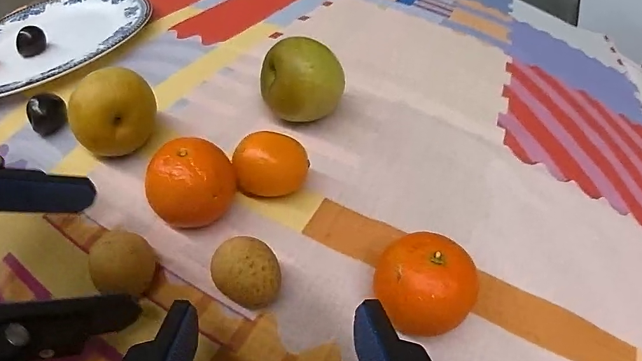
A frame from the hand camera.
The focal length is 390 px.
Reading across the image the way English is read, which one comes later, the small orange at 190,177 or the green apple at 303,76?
The green apple
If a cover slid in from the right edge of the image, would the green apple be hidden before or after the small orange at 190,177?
Before
